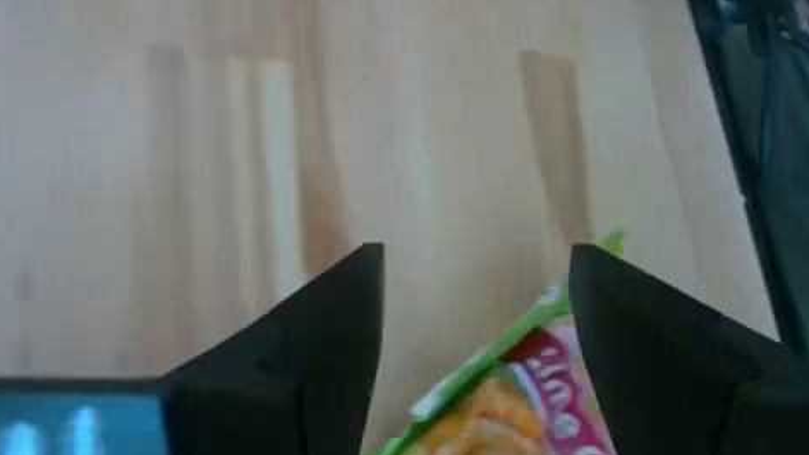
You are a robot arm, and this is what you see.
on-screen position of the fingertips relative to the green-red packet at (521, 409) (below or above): above
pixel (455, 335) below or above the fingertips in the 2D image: below
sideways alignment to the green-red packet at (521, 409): right 12 millimeters
